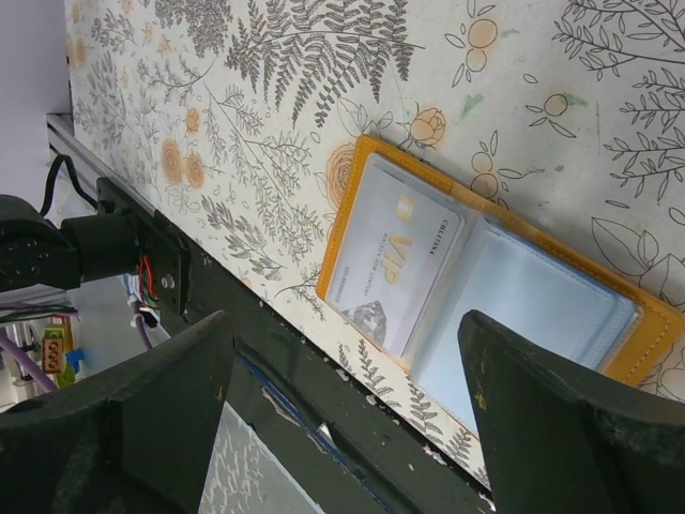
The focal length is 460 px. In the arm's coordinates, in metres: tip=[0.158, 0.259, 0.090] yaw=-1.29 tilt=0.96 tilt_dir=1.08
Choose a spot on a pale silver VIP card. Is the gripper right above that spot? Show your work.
Pale silver VIP card: at (402, 230)
Going straight down, the gripper lands at: (469, 272)
Error right in the picture ≈ -0.036 m
Error up in the picture ≈ 0.013 m
Picture right, in the arm's axes = (cos(yaw), sin(yaw)) = (cos(-1.29), sin(-1.29)) = (0.277, -0.961)
Picture up, in the arm's axes = (-sin(yaw), cos(yaw)) = (0.961, 0.277)
Move = error right × picture right + error up × picture up = -0.036 × (0.277, -0.961) + 0.013 × (0.961, 0.277) = (0.003, 0.038) m
Goal = tip + move = (0.158, 0.259) + (0.003, 0.038) = (0.161, 0.297) m
Distance to move = √(0.003² + 0.038²) = 0.038 m
Lined up (within 0.02 m)? 0.038 ≥ 0.02, so no
